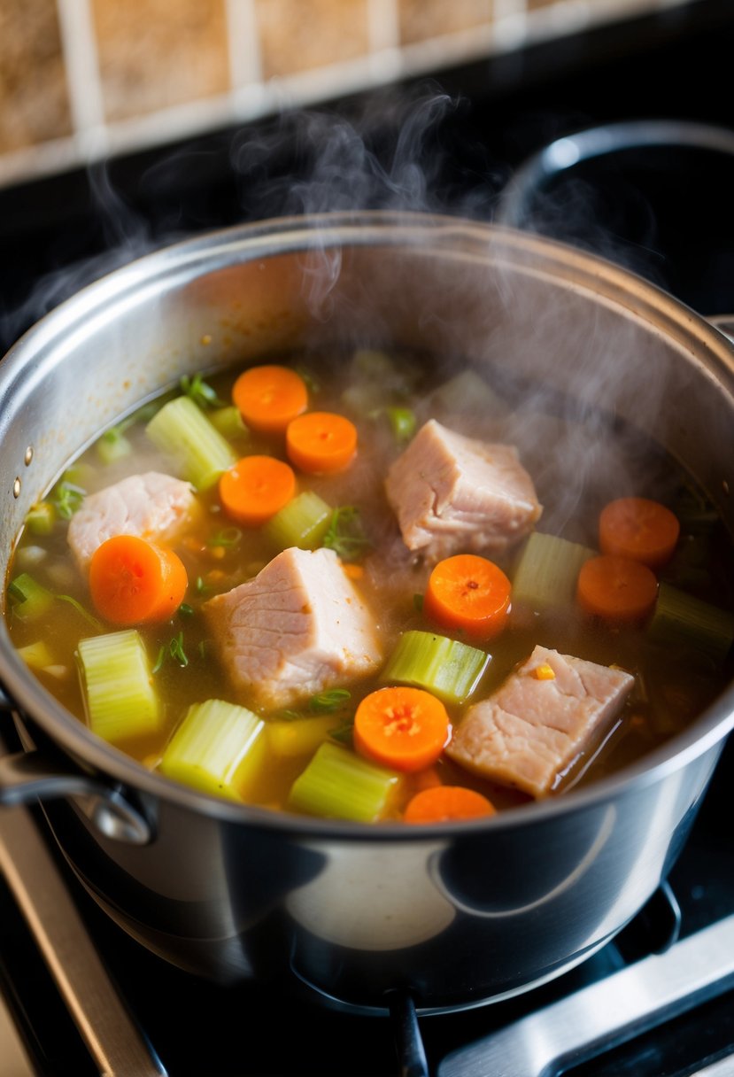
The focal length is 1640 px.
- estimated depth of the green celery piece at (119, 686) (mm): 400
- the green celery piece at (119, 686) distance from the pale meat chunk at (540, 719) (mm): 103
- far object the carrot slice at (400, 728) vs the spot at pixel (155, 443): spot at pixel (155, 443)
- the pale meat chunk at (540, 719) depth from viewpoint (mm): 395
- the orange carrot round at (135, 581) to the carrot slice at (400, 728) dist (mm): 83
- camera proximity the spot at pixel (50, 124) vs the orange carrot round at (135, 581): orange carrot round at (135, 581)
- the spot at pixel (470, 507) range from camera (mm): 443
